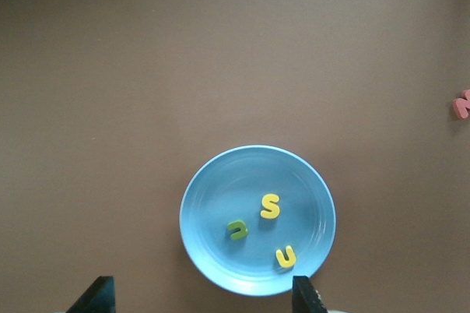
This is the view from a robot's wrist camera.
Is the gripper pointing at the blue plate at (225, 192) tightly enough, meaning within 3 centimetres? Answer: yes
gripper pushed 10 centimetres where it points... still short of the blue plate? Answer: yes
